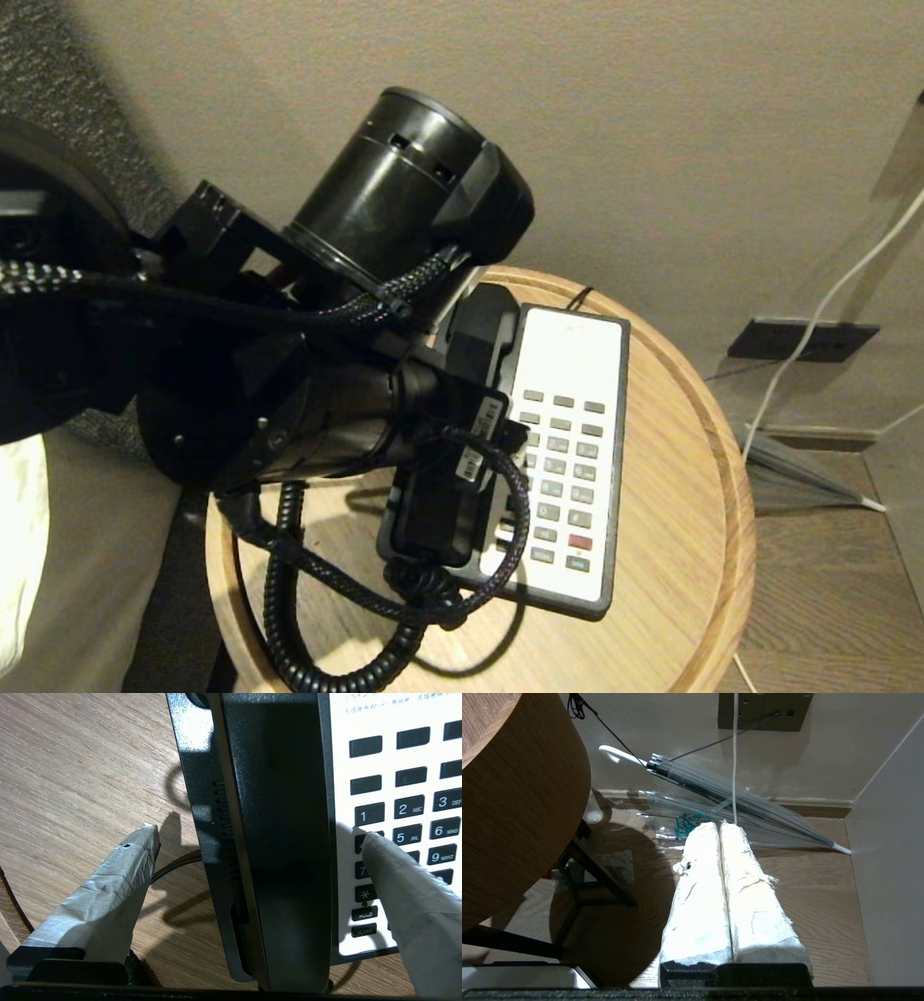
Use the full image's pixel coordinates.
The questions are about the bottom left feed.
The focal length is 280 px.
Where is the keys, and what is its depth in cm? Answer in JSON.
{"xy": [414, 808], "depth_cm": 13.5}
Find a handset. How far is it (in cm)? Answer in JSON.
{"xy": [285, 821], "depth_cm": 11.3}
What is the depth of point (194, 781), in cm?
13.4
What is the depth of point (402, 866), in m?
0.115
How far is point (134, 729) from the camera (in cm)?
17.1
